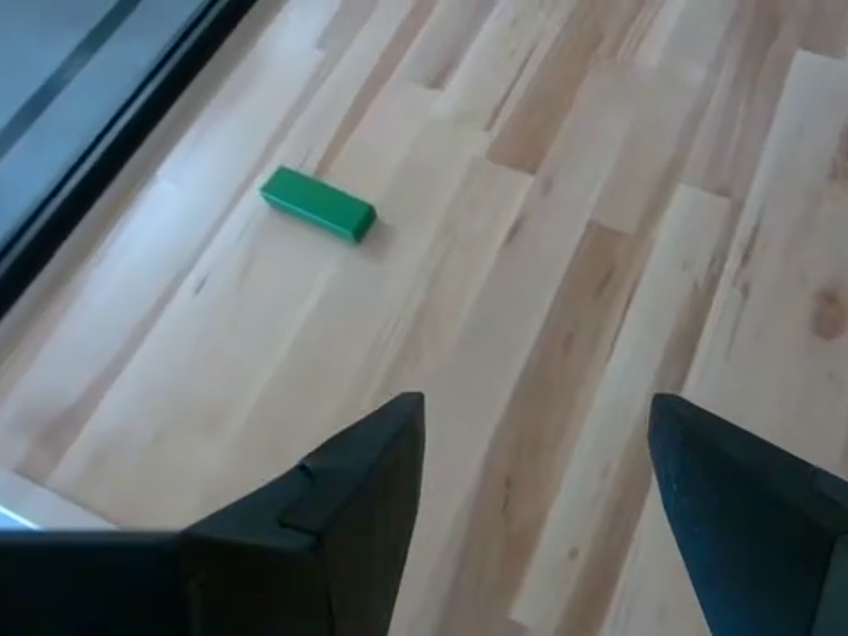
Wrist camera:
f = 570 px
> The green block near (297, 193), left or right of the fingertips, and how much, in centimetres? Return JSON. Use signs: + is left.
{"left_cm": 14.0}
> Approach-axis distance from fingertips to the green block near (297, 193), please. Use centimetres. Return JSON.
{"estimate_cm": 28.2}
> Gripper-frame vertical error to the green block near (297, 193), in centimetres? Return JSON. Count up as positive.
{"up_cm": 0.8}
